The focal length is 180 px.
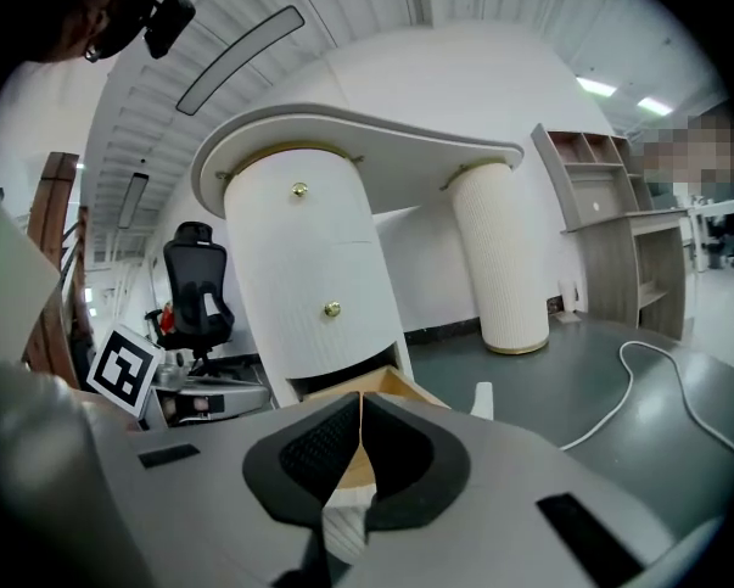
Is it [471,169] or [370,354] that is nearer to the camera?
[370,354]

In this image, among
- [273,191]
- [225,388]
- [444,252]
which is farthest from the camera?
[444,252]

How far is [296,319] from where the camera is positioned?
30.5 cm

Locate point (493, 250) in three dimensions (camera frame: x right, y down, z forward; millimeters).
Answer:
(449, -159, 571)

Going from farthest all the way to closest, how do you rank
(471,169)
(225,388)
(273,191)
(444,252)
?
(444,252) > (471,169) > (273,191) > (225,388)

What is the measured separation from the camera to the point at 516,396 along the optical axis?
1.203 ft

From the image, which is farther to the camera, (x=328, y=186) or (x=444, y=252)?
(x=444, y=252)

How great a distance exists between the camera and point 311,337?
1.002ft

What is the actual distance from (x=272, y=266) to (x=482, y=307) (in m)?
0.755

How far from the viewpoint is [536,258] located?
1.691ft

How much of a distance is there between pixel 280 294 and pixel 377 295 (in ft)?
0.603

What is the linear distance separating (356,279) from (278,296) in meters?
0.143

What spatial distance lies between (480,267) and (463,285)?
26.7cm

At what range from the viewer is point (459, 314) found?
908 mm

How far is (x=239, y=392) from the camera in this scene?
0.158 metres

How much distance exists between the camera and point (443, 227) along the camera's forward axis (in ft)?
2.915

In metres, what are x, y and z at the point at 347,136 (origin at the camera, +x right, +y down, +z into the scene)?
(-0.044, -0.360, 0.348)

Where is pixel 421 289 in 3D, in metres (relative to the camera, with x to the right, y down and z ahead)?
(0.290, -0.027, 0.952)

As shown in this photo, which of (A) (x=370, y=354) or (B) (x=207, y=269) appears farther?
(B) (x=207, y=269)

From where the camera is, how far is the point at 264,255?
30.5 cm

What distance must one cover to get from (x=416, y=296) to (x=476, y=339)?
37.3cm

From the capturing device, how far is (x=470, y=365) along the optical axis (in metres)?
0.608

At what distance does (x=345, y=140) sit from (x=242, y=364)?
5.528 ft
